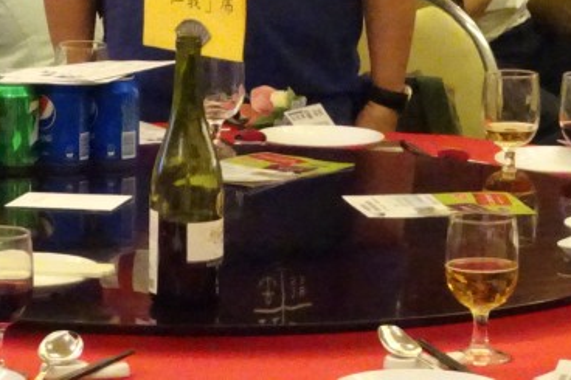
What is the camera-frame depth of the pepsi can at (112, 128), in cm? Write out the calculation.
Edge pixels: (118, 80), (113, 166)
Real size across the view: about 11.3 cm
Size in pixels = sqrt((118 - 113)^2 + (166 - 80)^2) = 86 px
Focal length: about 3890 px
Distance from the camera = focal length * real size / size in pixels = 3890 * 11.3 / 86 = 511.1 cm
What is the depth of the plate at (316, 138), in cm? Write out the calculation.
Edge pixels: (265, 138), (384, 138)
Real size across the view: about 16.7 cm
Size in pixels = 384 - 265 = 119 px
Distance from the camera = focal length * real size / size in pixels = 3890 * 16.7 / 119 = 545.9 cm
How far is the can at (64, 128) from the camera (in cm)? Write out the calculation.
Edge pixels: (66, 86), (62, 171)
Real size across the view: about 11.3 cm
Size in pixels = sqrt((66 - 62)^2 + (171 - 86)^2) = 85 px
Distance from the camera = focal length * real size / size in pixels = 3890 * 11.3 / 85 = 517.1 cm
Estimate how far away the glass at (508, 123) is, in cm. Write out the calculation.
Edge pixels: (512, 68), (512, 192)
Real size across the view: about 16.5 cm
Size in pixels = 192 - 68 = 124 px
Distance from the camera = focal length * real size / size in pixels = 3890 * 16.5 / 124 = 517.6 cm
